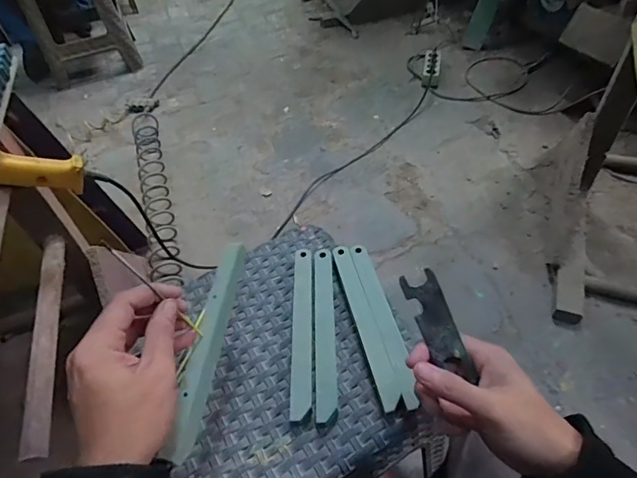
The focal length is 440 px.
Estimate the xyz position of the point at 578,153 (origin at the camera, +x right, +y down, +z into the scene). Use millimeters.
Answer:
(614, -202, 1031)

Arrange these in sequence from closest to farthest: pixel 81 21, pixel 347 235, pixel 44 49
pixel 347 235 → pixel 44 49 → pixel 81 21

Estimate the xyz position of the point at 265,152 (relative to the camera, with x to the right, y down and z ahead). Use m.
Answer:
(-0.183, -0.297, 1.505)

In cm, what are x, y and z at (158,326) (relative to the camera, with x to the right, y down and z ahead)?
(-11.1, 6.0, 30.1)

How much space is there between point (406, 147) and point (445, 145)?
0.130 metres

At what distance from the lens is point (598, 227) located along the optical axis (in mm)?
1117

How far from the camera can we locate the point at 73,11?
7.340 ft

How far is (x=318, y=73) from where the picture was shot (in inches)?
71.82

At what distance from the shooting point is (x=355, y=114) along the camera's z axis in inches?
61.53

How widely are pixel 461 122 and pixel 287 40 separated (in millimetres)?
970

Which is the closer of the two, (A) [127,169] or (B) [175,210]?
(B) [175,210]

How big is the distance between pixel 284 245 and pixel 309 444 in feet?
0.794

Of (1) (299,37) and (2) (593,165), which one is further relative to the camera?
(1) (299,37)

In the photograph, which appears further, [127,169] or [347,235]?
[127,169]

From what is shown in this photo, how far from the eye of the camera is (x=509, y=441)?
0.298m

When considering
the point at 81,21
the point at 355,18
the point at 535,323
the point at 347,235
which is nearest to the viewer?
the point at 535,323

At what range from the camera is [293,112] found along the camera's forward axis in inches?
63.87

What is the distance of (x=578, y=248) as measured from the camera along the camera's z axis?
1.076 m

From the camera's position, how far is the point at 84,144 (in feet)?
5.376

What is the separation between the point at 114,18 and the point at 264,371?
1839 mm

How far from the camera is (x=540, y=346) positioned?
0.951 metres

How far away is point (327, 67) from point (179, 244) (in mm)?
1046

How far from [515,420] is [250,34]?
2140mm
